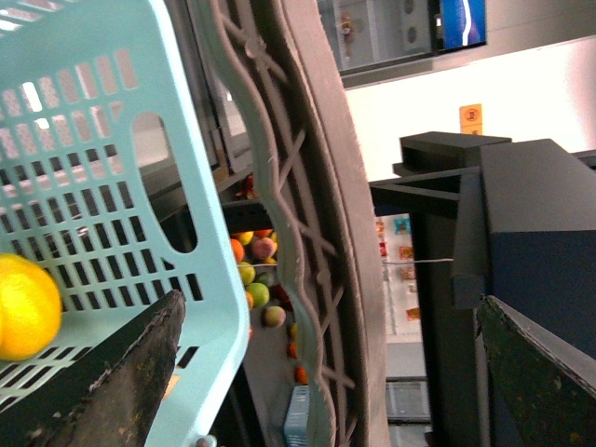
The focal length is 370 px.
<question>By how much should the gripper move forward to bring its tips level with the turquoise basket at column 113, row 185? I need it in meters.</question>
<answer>Roughly 0.184 m.</answer>
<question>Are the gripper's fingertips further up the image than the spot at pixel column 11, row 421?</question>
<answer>Yes.</answer>
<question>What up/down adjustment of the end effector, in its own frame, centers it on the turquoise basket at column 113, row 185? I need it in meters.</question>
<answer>The gripper's vertical error to the turquoise basket at column 113, row 185, expressed in its own frame, is 0.045 m down.</answer>
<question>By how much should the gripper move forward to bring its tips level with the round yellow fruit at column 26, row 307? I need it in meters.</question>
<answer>Roughly 0.123 m.</answer>
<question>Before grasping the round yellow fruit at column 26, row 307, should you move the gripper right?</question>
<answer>no</answer>
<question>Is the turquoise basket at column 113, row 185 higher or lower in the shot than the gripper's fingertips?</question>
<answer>The turquoise basket at column 113, row 185 is higher in the shot.</answer>
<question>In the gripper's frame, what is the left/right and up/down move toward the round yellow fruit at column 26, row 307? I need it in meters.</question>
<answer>Go 0.204 m to the left and 0.113 m down.</answer>
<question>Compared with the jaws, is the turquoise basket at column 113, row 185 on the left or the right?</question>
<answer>Left, I think.</answer>
